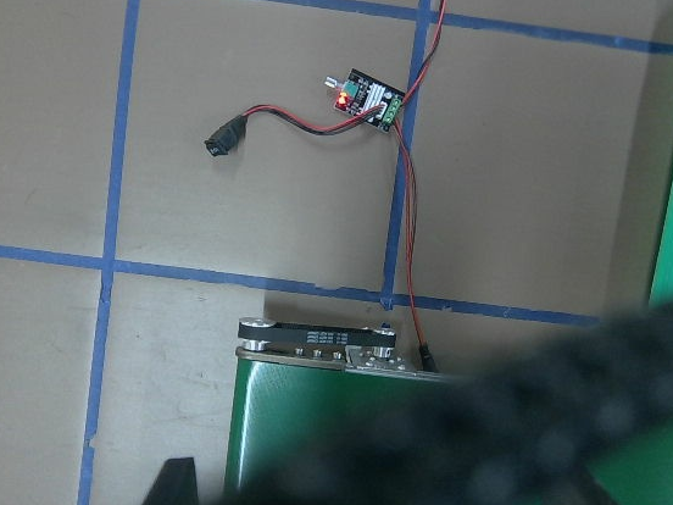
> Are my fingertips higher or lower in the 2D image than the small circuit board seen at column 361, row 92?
In the 2D image, the fingertips appear lower than the small circuit board seen at column 361, row 92.
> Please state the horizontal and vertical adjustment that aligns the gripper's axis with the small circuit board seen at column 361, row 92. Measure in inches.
The in-plane displacement from the gripper axis to the small circuit board seen at column 361, row 92 amounts to 0.7 inches to the right and 6.4 inches up.
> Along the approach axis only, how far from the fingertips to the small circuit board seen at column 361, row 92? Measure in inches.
The along-axis distance from the fingertips to the small circuit board seen at column 361, row 92 works out to 12.8 inches.
